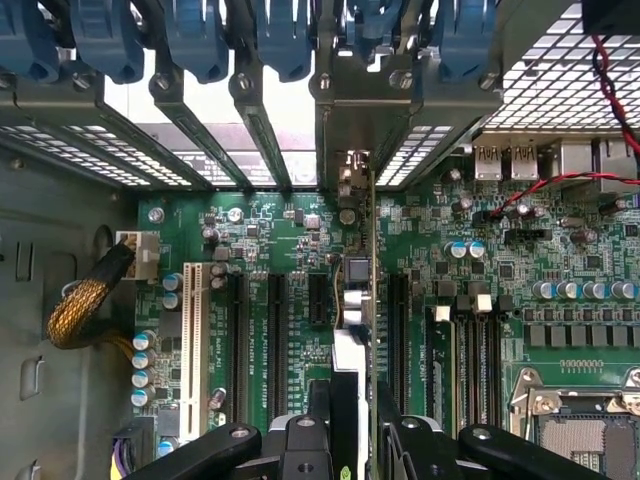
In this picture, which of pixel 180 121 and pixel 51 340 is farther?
pixel 51 340

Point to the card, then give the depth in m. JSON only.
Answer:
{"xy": [352, 300], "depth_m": 0.146}

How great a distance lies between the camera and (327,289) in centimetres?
20.3

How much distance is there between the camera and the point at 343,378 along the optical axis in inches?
4.66

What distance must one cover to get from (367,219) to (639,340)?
0.151 metres

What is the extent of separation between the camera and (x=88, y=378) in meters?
0.176

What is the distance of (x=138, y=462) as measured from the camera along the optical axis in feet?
0.590

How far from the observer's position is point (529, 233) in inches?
7.77

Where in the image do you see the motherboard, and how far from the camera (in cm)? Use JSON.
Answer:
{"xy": [480, 250], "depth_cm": 19.7}

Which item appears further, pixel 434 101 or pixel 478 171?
pixel 478 171

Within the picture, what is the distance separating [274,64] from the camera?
0.298 feet

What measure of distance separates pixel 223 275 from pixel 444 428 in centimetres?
13.6

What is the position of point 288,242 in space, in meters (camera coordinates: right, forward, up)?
(-0.016, 0.206, 0.001)

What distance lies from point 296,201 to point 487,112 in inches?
4.72

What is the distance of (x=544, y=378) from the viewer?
201mm

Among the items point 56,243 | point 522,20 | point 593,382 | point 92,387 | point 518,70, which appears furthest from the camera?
point 593,382

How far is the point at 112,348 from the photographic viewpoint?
194 millimetres

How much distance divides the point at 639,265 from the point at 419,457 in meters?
0.194

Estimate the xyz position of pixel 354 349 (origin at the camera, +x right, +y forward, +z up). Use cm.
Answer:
(1.3, 13.9, -3.7)
